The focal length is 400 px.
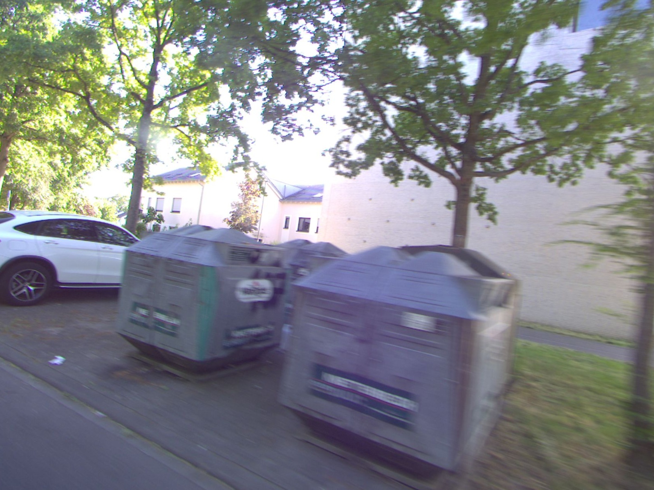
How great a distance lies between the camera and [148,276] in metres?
4.57

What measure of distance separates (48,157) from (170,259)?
32.7 metres

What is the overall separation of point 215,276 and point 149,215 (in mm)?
39334

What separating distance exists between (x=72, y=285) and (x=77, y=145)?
15861 millimetres

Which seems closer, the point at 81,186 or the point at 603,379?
the point at 603,379

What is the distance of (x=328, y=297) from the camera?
10.2 feet

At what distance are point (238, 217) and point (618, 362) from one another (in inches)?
1261

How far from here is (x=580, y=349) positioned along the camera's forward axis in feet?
34.2

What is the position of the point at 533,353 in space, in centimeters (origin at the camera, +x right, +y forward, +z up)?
(398, 768, -202)

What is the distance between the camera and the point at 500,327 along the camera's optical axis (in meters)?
3.28

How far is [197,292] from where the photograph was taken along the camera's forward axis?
4193mm

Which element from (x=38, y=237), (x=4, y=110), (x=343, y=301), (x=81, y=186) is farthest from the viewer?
(x=81, y=186)

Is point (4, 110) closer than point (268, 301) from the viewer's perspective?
No

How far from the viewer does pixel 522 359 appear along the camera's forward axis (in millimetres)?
6858

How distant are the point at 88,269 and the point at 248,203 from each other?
28710 millimetres

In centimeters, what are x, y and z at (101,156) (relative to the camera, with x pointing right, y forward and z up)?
(-1252, 2259, 473)

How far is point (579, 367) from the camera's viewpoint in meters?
6.89

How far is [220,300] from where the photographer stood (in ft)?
13.9

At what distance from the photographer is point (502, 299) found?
3589 millimetres

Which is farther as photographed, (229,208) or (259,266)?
(229,208)

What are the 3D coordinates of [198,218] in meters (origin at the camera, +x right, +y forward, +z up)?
(-12.14, 38.19, 2.41)

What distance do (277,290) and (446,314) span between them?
9.15 ft

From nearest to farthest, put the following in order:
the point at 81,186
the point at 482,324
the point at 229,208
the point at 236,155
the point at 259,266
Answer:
the point at 482,324 → the point at 259,266 → the point at 236,155 → the point at 229,208 → the point at 81,186
